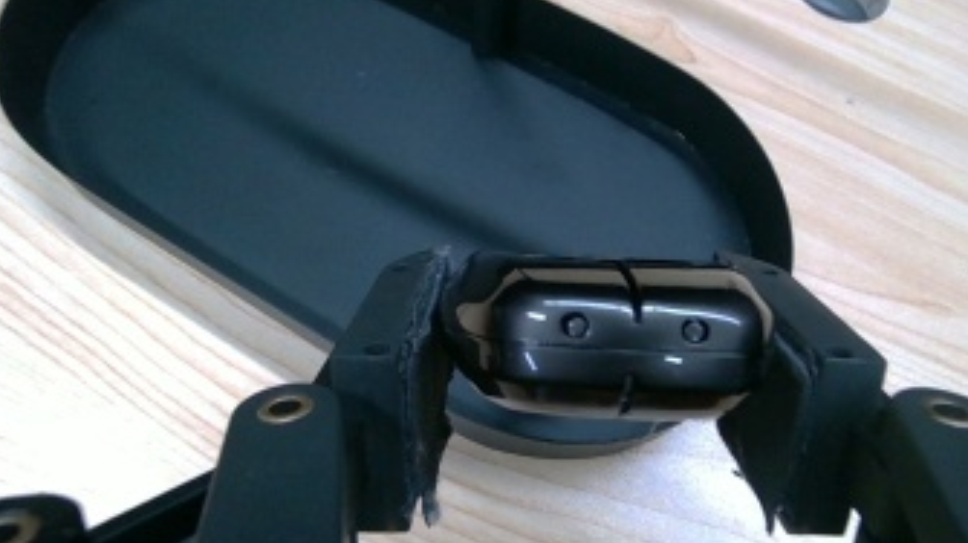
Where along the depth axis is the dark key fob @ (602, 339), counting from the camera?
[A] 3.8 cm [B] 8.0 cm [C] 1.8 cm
B
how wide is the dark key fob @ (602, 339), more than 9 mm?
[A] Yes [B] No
A
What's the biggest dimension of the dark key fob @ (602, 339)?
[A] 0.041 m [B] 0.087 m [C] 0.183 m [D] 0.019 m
A
